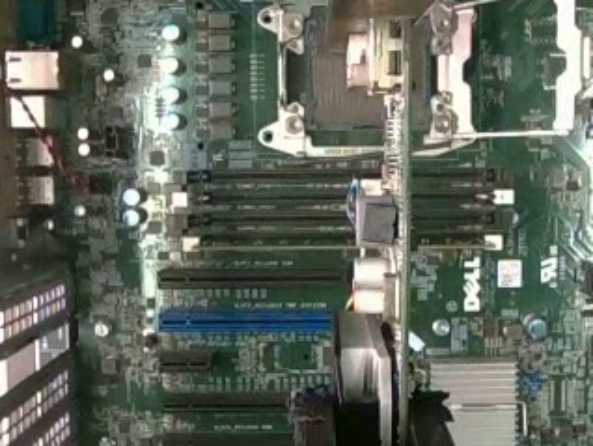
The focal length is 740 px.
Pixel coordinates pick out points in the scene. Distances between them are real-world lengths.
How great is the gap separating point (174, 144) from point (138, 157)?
18 mm

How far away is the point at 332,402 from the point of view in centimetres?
14.7

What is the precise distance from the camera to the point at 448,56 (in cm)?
33.3

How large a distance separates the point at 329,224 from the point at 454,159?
67mm

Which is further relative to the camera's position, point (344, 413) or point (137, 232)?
point (137, 232)

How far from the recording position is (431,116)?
0.341 meters

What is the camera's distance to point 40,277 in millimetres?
324

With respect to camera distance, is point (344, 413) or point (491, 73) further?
point (491, 73)

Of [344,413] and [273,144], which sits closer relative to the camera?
[344,413]

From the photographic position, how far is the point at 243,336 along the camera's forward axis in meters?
0.358

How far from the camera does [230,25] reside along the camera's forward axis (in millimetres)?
340

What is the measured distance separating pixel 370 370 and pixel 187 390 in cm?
23.0

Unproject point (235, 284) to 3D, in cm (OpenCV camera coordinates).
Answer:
(-2.8, 2.9, 34.9)

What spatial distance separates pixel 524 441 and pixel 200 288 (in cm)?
17.3

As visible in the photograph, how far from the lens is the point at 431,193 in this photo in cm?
34.4

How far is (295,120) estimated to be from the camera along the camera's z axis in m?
0.342

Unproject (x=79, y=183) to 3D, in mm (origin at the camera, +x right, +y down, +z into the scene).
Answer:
(-103, -19, 353)

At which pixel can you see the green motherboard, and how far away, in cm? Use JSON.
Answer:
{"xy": [537, 269], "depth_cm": 34.7}

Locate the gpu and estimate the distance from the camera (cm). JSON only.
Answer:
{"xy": [370, 362], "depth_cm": 15.0}
